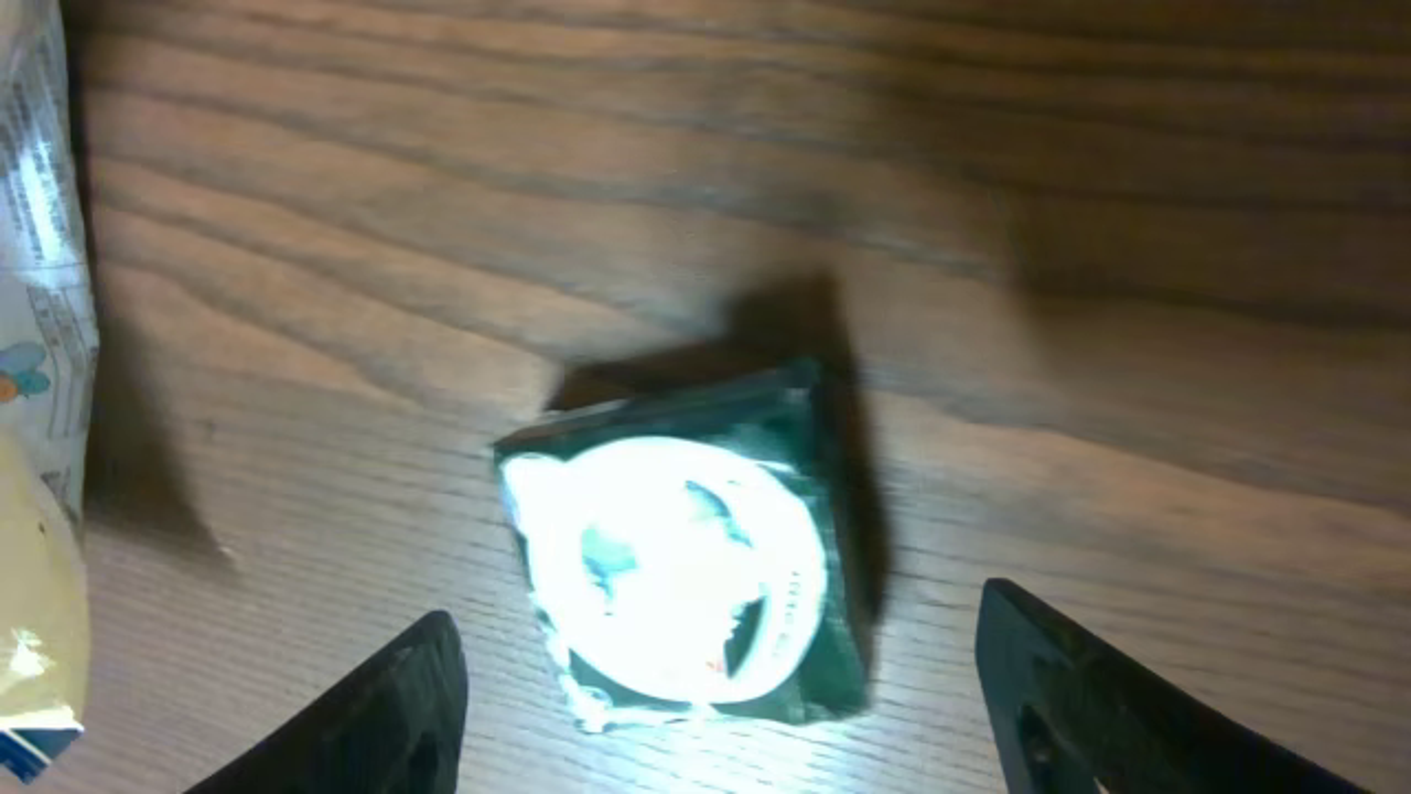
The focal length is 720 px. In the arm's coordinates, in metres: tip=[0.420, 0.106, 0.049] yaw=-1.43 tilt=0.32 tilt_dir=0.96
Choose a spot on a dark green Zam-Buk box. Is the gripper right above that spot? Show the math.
Dark green Zam-Buk box: at (673, 492)
Where the gripper would land: (744, 551)
Error right in the image ≈ -0.014 m
Error up in the image ≈ 0.010 m
Image right, in the arm's axes = (cos(yaw), sin(yaw)) = (cos(-1.43), sin(-1.43)) = (0.140, -0.990)
Image up, in the arm's axes = (-sin(yaw), cos(yaw)) = (0.990, 0.140)
Move = error right * image right + error up * image up = -0.014 * (0.140, -0.990) + 0.010 * (0.990, 0.140) = (0.008, 0.015) m
New position = tip + move = (0.420, 0.106) + (0.008, 0.015) = (0.428, 0.121) m
Length of the move = sqrt(0.008^2 + 0.015^2) = 0.017 m
Lined up (within 0.02 m)? 0.017 < 0.02, so yes
